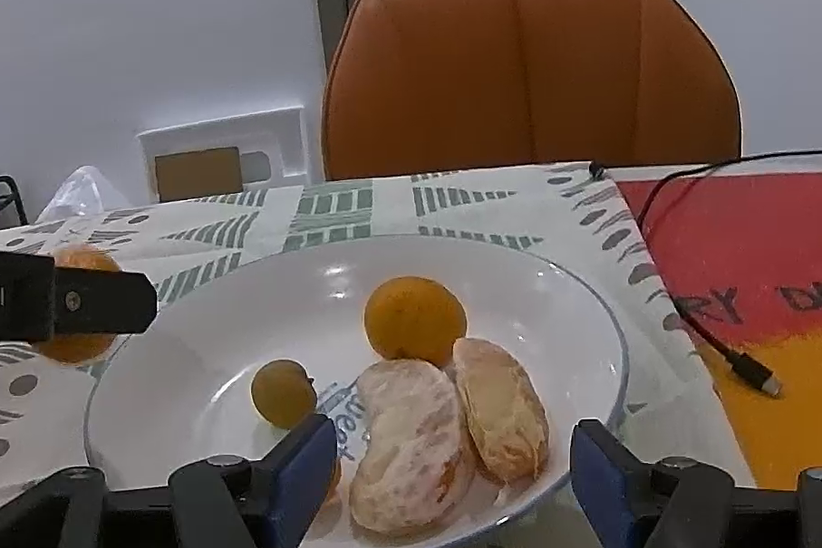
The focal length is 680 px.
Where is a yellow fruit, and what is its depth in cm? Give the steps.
Pixel: (412, 318)
Opposite edges: (364, 311), (466, 327)
Apparent span = sqrt((466 - 364)**2 + (327 - 311)**2) = 103 px
Actual span ~ 4.4 cm
Distance from the camera = focal length * actual span / apparent span = 680 * 4.4 / 103 = 29.0 cm
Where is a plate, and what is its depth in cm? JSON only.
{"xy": [170, 399], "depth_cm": 26.5}
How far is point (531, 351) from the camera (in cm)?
27.4
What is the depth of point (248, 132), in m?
1.69
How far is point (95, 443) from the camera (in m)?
0.21
